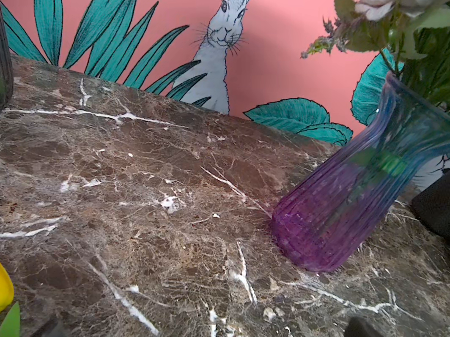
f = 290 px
Prompt: Would the right arm have the shorter reach to the purple vase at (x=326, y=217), if arms stood at the photo's left and right edges?
Response: yes

Prompt: If I push the purple vase from its left side, will it move toward the centre or away from the centre of the photo?
Response: away from the centre

